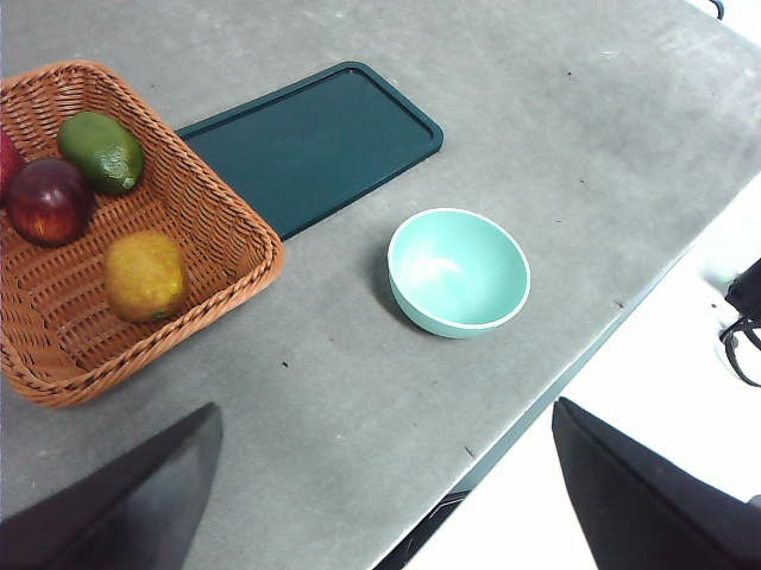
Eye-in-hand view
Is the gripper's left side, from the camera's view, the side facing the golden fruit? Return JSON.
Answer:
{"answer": "yes"}
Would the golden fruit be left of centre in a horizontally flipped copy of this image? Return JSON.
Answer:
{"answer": "no"}
